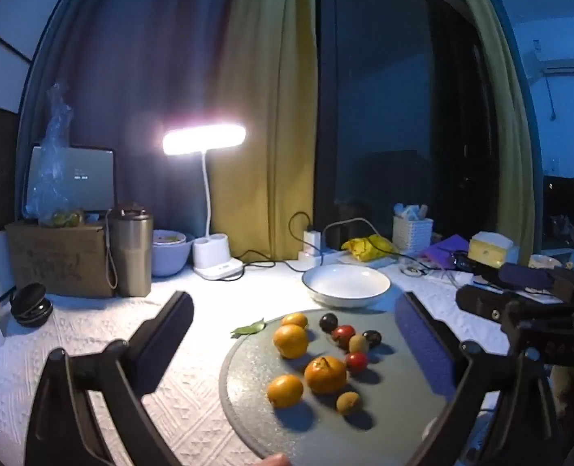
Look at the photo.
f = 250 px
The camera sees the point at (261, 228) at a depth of 0.634 m.
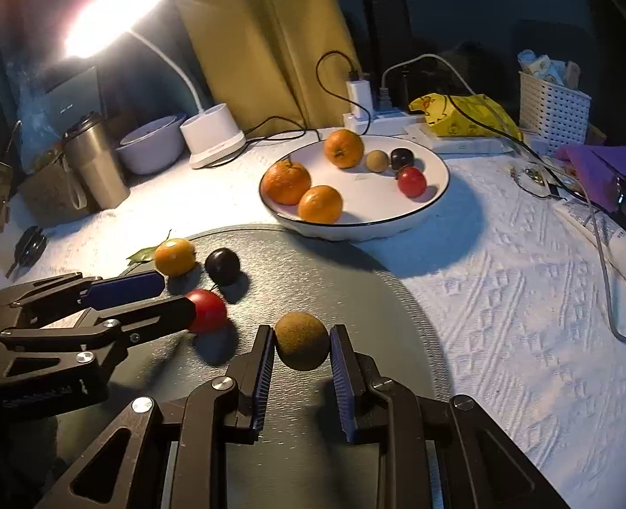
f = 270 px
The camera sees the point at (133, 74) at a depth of 0.379 m.
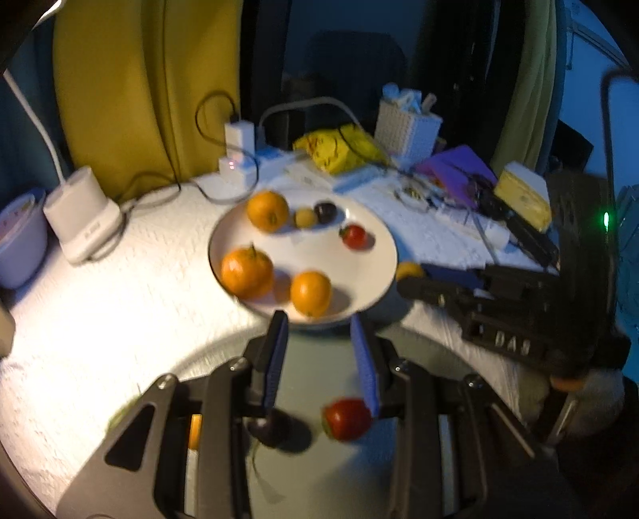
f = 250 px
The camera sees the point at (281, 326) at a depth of 0.106 m.
